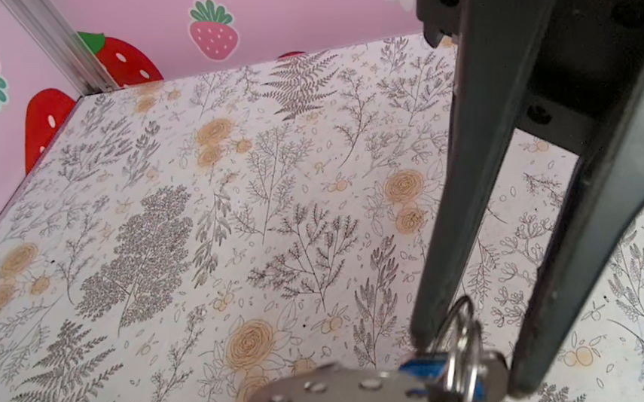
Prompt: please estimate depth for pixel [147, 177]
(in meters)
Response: 0.642 meters

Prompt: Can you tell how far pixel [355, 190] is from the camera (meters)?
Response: 0.509 meters

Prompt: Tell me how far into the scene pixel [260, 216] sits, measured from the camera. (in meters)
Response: 0.538 meters

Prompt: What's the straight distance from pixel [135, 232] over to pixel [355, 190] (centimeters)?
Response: 23.2 centimeters

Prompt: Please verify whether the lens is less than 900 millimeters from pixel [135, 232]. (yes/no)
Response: yes

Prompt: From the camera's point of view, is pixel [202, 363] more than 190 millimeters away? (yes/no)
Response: yes

